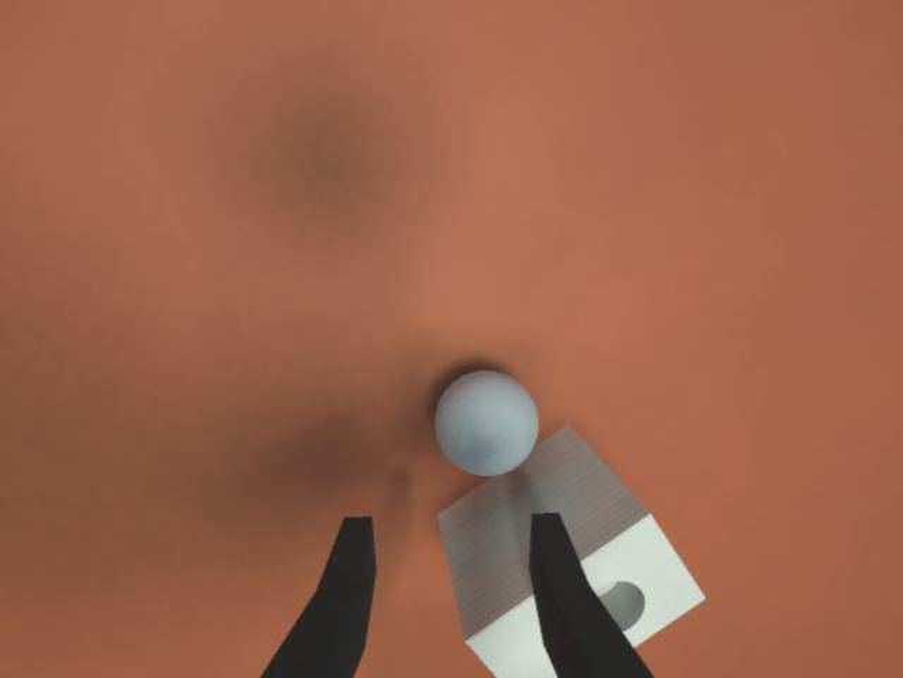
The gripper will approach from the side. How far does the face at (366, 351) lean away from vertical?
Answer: 90 degrees
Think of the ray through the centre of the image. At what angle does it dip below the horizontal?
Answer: 74 degrees
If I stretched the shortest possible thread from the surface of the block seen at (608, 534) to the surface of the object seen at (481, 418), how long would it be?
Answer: 1.2 cm
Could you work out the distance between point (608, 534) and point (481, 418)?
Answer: 5.5 cm
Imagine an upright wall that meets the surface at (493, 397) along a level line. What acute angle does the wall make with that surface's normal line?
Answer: 50 degrees
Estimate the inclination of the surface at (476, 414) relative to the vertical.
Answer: 52 degrees
